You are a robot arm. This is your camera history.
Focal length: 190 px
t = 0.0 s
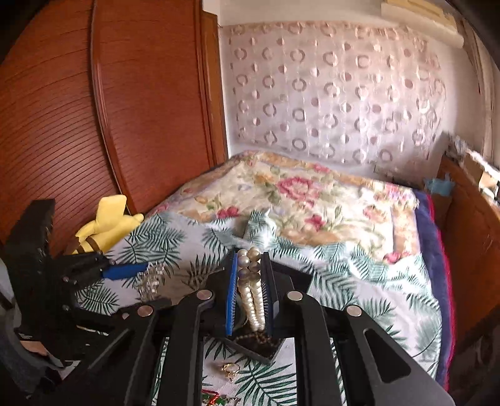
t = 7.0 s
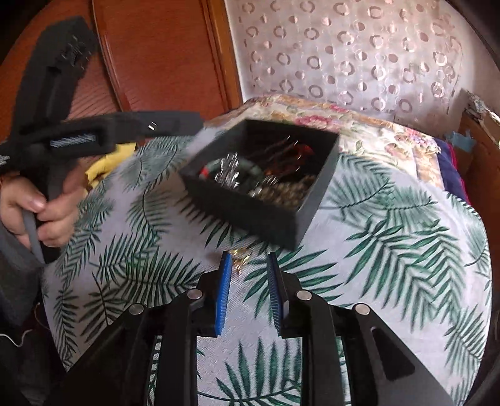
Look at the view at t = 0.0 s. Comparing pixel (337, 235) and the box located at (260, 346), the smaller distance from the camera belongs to the box located at (260, 346).
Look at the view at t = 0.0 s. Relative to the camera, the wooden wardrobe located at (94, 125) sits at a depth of 581 mm.
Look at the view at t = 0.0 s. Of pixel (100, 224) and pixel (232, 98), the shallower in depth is pixel (100, 224).
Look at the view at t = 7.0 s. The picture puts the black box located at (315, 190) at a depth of 148 mm.
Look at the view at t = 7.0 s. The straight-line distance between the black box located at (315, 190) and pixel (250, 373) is 151 mm.
